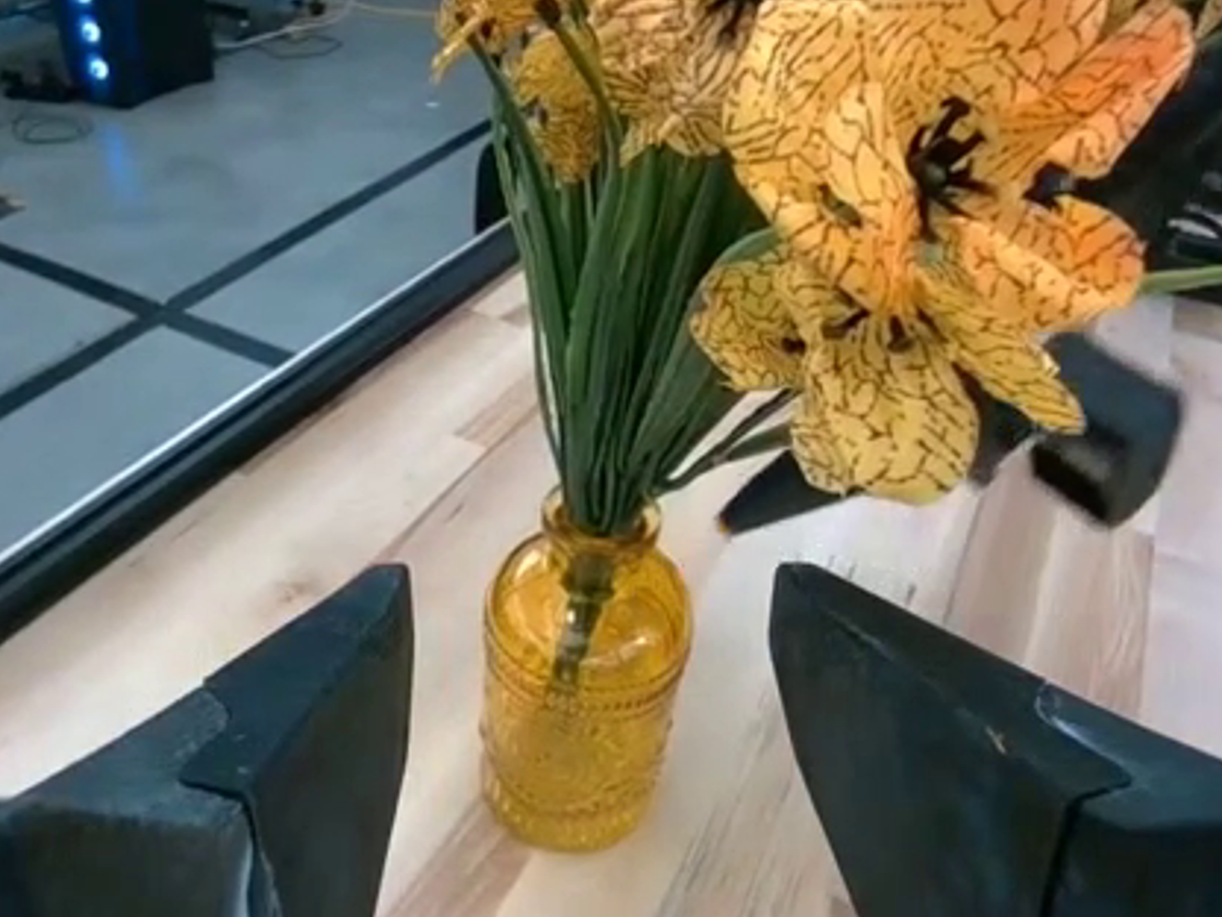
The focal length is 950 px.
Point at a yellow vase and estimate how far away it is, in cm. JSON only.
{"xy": [583, 677], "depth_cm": 26.8}
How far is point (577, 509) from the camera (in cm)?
24.7
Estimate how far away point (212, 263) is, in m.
2.516
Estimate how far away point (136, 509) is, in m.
0.429
